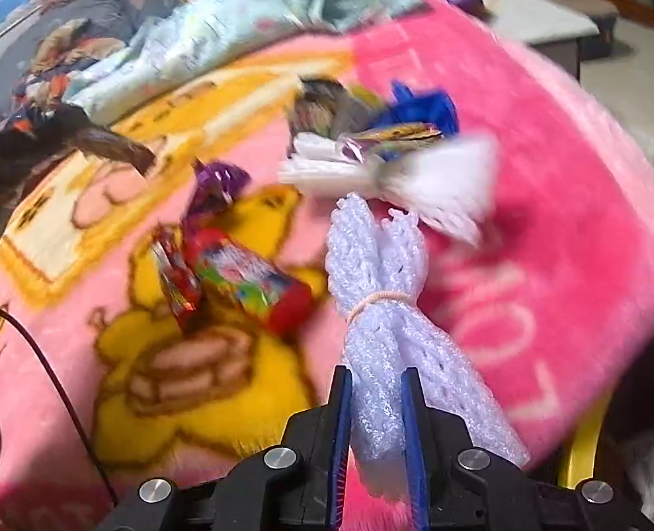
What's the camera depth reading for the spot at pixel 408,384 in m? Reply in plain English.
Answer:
It's 0.108m away.
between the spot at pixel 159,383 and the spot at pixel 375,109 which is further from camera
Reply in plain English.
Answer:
My answer is the spot at pixel 375,109.
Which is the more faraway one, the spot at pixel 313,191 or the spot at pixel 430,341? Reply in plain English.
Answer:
The spot at pixel 313,191, it's more distant.
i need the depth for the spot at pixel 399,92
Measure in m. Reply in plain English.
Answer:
Roughly 0.278m.
